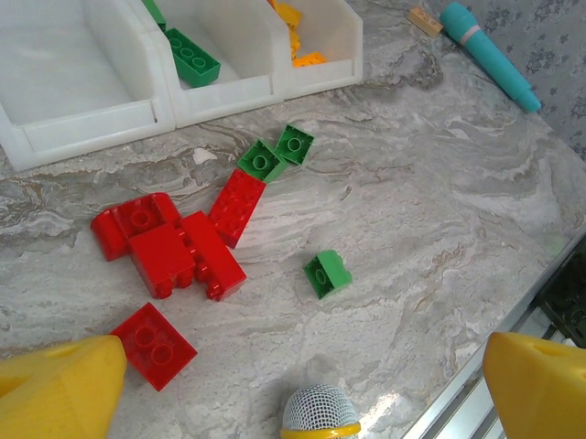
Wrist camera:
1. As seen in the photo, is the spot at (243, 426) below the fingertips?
yes
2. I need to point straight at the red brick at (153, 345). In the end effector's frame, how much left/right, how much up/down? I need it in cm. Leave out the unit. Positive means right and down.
[-9.5, 10.0]
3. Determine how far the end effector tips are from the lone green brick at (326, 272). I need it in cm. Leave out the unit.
19.7
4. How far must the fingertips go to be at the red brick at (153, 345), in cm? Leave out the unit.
17.2
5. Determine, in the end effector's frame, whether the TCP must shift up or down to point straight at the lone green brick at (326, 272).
down
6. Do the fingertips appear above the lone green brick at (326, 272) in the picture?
no
